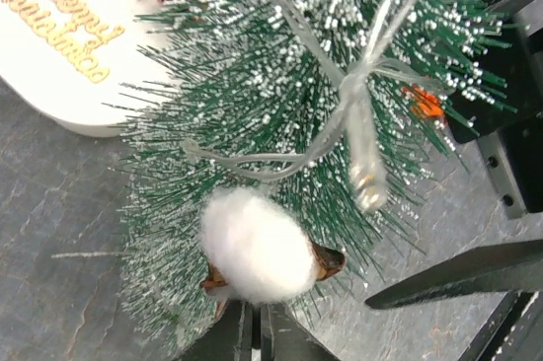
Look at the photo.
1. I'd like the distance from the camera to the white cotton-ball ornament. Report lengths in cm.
10.7 cm.
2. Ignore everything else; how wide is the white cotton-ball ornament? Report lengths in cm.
2.8 cm.
